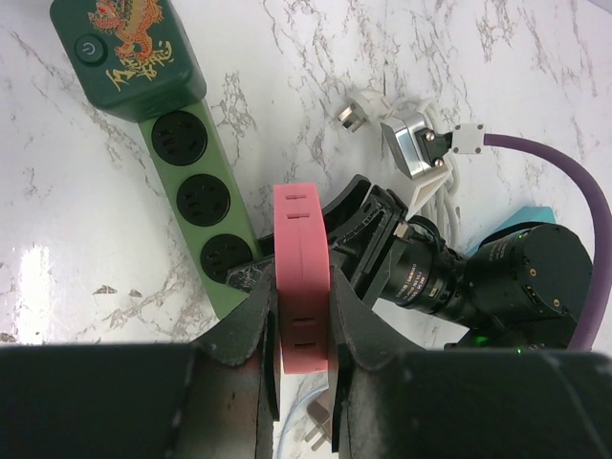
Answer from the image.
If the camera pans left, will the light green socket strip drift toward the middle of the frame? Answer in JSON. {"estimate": "yes"}
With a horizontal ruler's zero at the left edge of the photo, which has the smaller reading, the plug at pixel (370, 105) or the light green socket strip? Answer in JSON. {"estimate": "the light green socket strip"}
